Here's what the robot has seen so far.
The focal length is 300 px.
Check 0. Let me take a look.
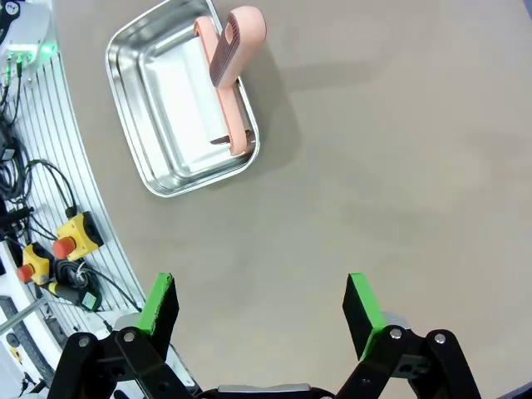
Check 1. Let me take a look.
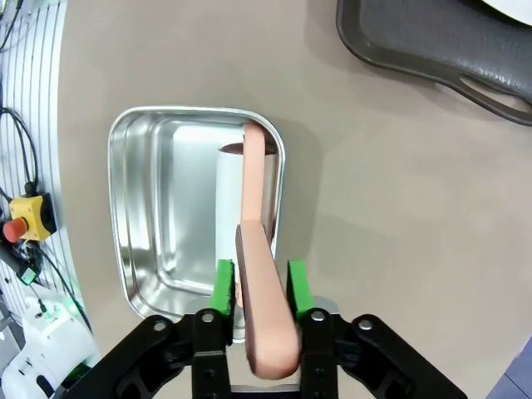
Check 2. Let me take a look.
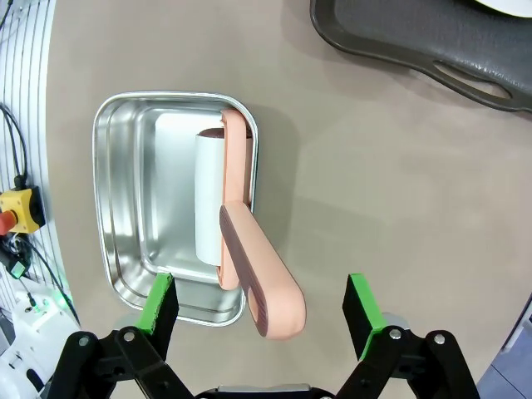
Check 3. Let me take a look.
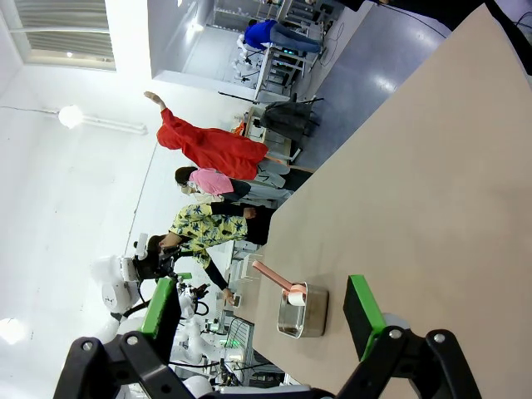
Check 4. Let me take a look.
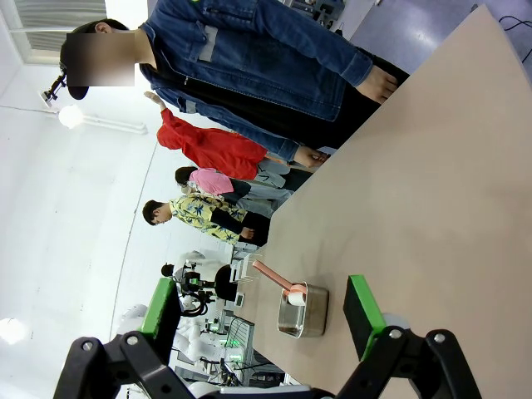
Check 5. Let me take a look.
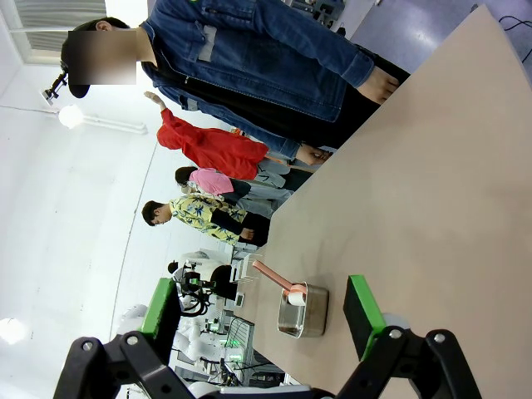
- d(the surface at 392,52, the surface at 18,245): 550.0 centimeters
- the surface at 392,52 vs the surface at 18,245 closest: The surface at 392,52
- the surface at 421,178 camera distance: 41.7 centimeters
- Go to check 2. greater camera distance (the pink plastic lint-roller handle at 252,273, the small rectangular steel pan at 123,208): The small rectangular steel pan
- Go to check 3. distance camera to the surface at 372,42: 244.6 centimeters
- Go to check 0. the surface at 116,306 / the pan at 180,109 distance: 51.4 centimeters
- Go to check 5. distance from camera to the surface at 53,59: 324.2 centimeters
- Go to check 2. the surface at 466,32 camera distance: 18.9 centimeters
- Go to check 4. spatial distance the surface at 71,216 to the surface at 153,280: 165.9 centimeters
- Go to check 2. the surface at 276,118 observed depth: 23.8 centimeters
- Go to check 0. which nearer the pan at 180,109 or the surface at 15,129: The pan at 180,109
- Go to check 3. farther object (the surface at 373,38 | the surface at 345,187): The surface at 373,38
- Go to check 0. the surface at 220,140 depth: 27.4 centimeters
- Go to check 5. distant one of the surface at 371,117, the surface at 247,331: The surface at 247,331
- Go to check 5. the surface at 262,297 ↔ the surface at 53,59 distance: 448.2 centimeters
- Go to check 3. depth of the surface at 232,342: 249.0 centimeters
